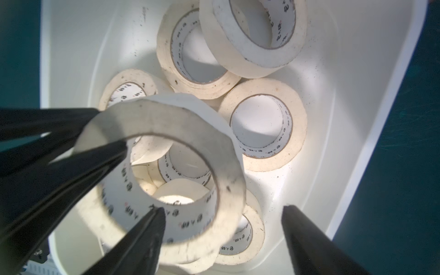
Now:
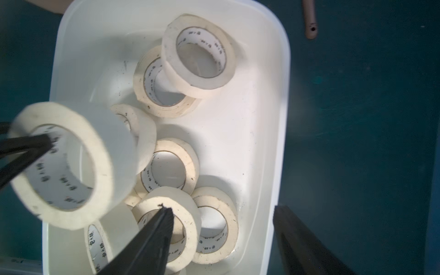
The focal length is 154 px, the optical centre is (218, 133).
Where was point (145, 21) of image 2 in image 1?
out of view
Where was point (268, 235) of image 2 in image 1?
hidden
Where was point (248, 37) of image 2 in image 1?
out of view
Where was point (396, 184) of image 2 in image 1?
out of view
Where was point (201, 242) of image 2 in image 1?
hidden
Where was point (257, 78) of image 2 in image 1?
[326, 57]
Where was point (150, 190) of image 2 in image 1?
[168, 179]
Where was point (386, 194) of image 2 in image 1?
out of view
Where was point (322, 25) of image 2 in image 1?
out of view
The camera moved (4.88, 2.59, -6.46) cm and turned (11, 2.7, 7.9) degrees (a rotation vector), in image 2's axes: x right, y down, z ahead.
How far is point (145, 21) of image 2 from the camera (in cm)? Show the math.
In image 1: out of view, so can't triangulate
Depth: about 25.3 cm
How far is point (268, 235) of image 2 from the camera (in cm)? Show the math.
In image 1: hidden, so can't triangulate
Depth: about 22.5 cm
